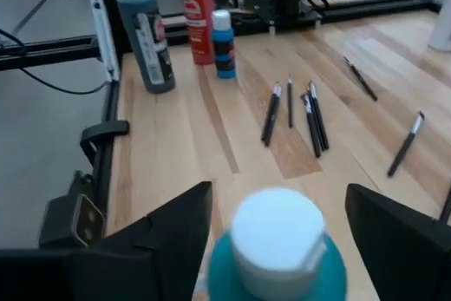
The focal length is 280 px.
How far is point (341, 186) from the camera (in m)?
0.299
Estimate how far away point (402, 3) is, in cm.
68.6
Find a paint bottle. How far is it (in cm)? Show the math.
Location: (155, 52)
Edge pixels: (130, 43), (164, 34)
Apparent size = sqrt((164 - 130)^2 + (43 - 34)^2) = 35 px
Real size ≈ 4.9 cm
Distance = focal length * real size / apparent size = 280 * 4.9 / 35 = 39.2 cm
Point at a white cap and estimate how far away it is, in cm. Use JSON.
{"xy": [221, 15], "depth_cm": 41.1}
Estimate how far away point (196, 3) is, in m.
0.440
